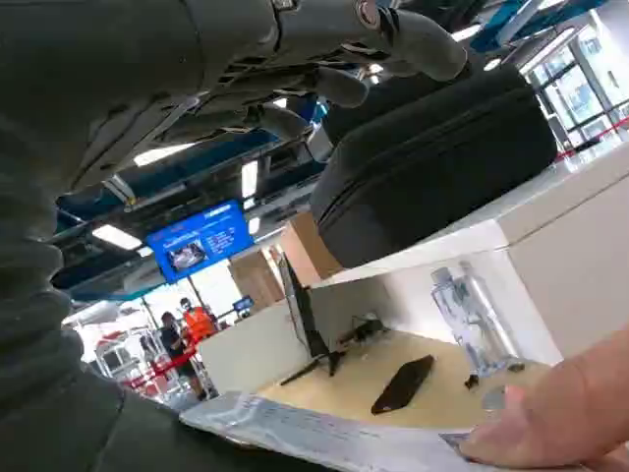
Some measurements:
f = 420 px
Given 60 cm, is the point at (524, 157) nearer the camera than that? -> yep
In this picture, how far from the camera is the point at (481, 164)? -> 34.5 cm
Let me know the depth of the point at (501, 136). -> 34.8 cm
Camera-to-point at (484, 183) range? -> 34.5 cm
